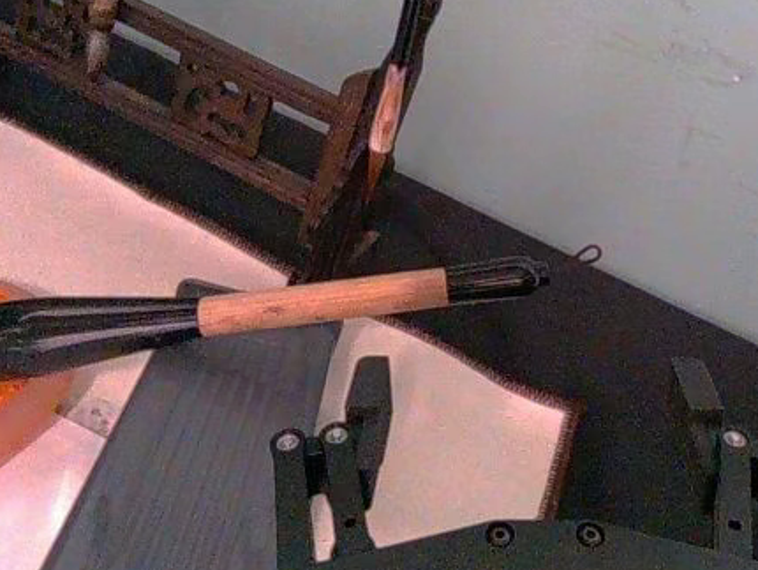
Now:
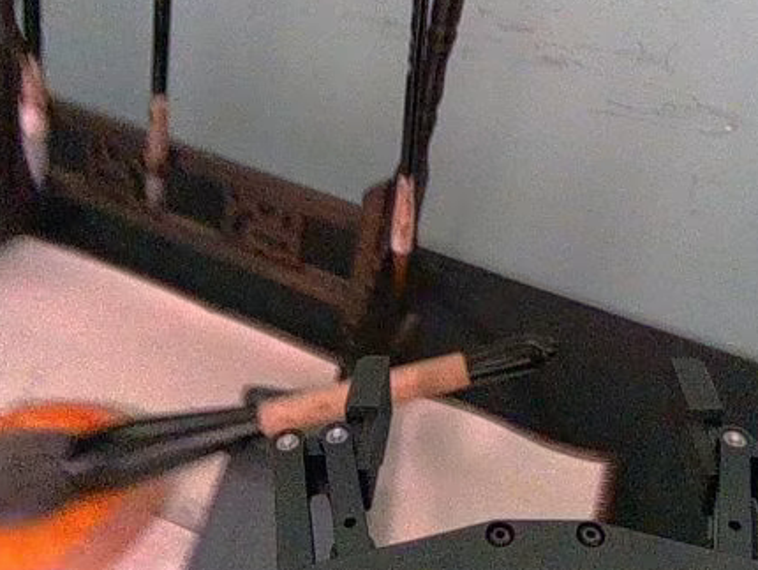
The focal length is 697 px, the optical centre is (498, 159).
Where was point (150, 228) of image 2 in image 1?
[86, 94]
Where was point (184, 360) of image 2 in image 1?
[108, 246]
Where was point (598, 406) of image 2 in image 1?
[560, 352]
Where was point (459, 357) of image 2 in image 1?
[440, 273]
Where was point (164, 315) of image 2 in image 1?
[91, 194]
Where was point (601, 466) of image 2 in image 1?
[562, 415]
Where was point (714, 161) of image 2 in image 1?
[715, 113]
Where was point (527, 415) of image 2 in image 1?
[486, 352]
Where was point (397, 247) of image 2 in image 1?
[375, 146]
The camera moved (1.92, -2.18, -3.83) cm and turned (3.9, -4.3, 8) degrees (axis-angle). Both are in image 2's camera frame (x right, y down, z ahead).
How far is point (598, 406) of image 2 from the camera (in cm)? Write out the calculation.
Same point in image 1: (560, 352)
Lens distortion: small
Corrected for the turn = (560, 352) rotated by (-3.9, 4.3, -8) degrees = (646, 392)
Disparity in x = 646 - 598 = 48 px
Pixels from centre = 646 - 498 = 148 px
Depth = (focal length * move right - pixels from centre * move ahead) / disparity = (697 * 1.92 - 148 * (-3.83)) / 48 = (1338.24 - (-566.84)) / 48 = 1905.08 / 48 = 39.7 cm
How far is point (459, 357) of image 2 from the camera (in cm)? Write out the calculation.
Same point in image 1: (440, 273)
Lens distortion: small
Corrected for the turn = (440, 273) rotated by (-3.9, 4.3, -8) degrees = (512, 325)
Disparity in x = 512 - 459 = 53 px
Pixels from centre = 512 - 498 = 14 px
Depth = (focal length * move right - pixels from centre * move ahead) / disparity = (697 * 1.92 - 14 * (-3.83)) / 53 = (1338.24 - (-53.62)) / 53 = 1391.86 / 53 = 26.3 cm
